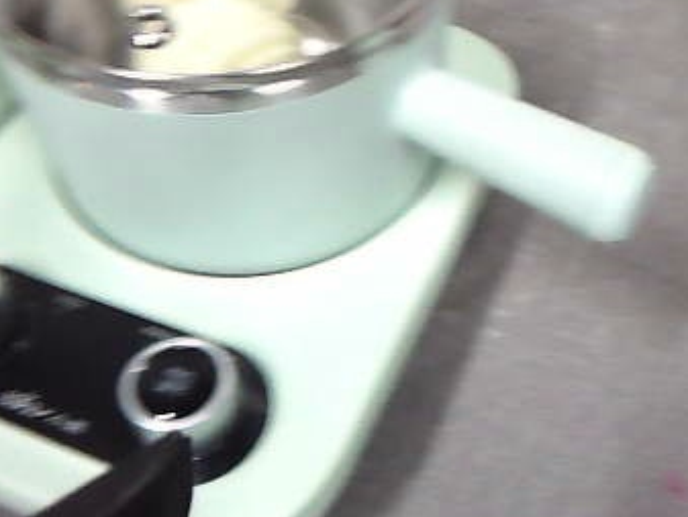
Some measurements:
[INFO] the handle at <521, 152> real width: 2.8 cm.
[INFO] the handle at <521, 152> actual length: 8.6 cm.
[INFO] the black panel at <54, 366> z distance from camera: 29.9 cm.
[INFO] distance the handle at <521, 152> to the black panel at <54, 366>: 16.6 cm.
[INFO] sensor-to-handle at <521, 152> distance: 28.2 cm.
